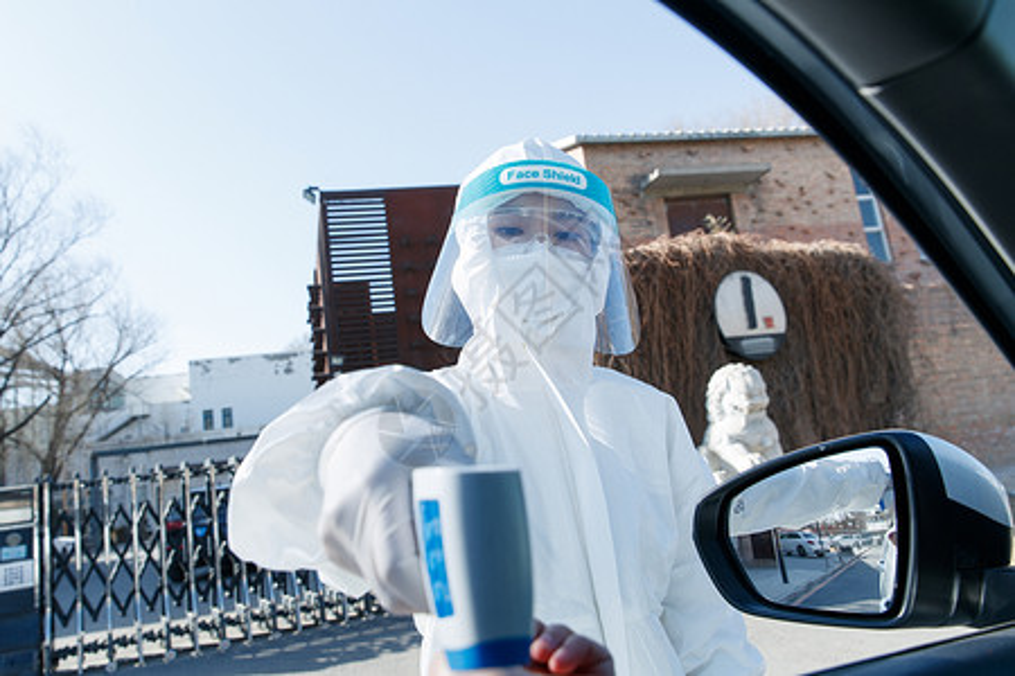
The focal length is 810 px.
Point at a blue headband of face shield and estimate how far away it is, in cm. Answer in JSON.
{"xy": [504, 190], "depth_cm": 113.2}
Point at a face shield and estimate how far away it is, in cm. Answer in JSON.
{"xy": [533, 255], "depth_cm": 110.0}
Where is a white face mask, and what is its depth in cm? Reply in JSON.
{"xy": [531, 294], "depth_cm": 108.0}
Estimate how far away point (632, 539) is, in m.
1.035
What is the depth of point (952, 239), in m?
0.868
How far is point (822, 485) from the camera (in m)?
0.938
